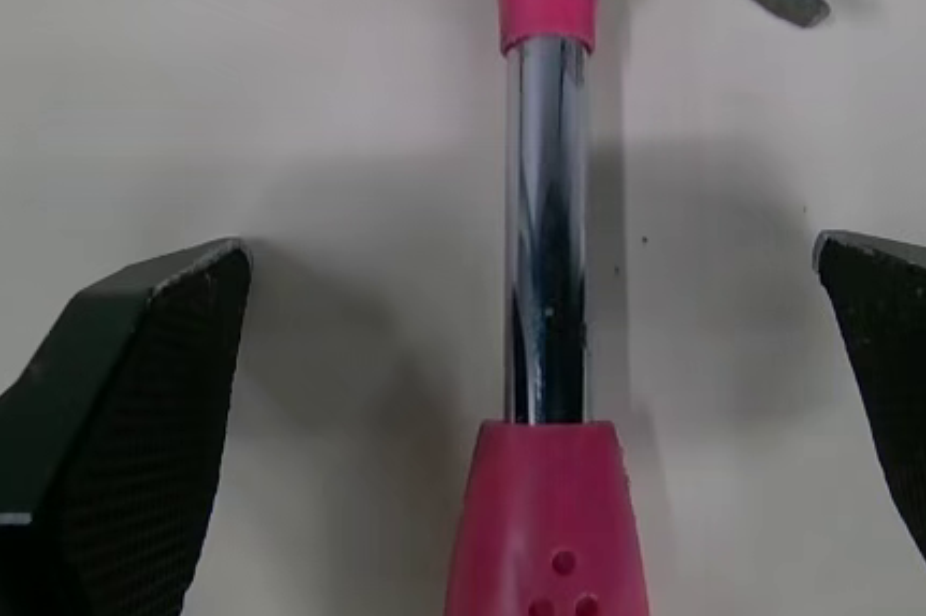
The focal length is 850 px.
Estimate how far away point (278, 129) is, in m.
0.10
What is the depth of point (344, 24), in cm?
10.7
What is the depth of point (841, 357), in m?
0.11
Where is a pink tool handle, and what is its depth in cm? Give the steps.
Position in the image: (548, 612)
Opposite edges: (452, 566), (641, 566)
Apparent size = 641 − 452 = 189 px
Actual size ≈ 2.0 cm
Depth = focal length × actual size / apparent size = 850 × 2.0 / 189 = 9.0 cm
